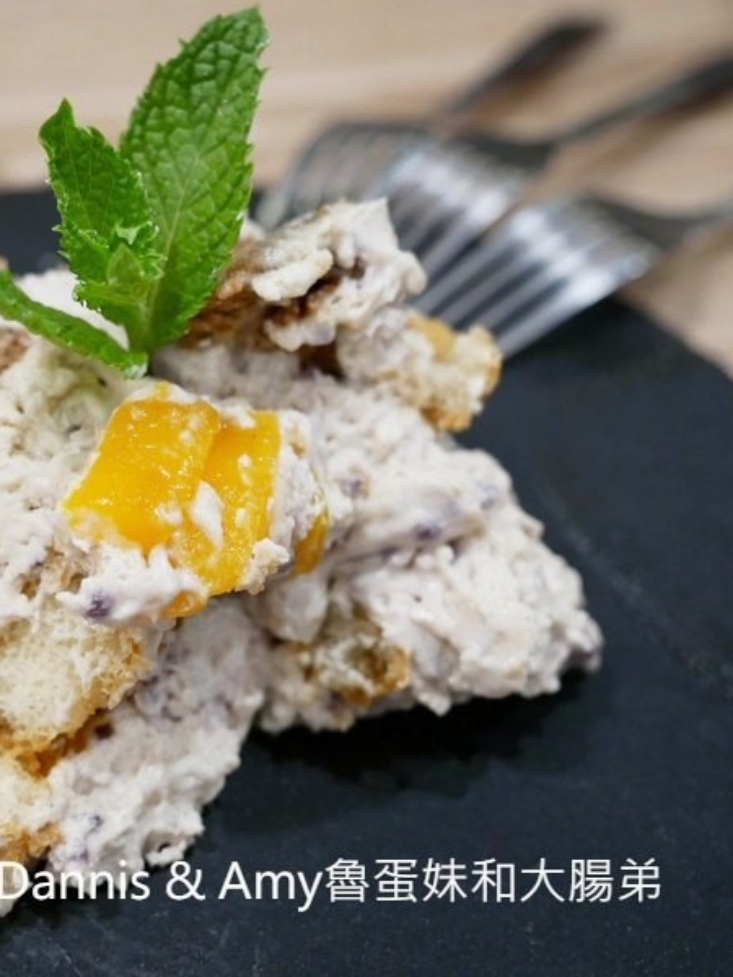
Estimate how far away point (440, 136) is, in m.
0.343
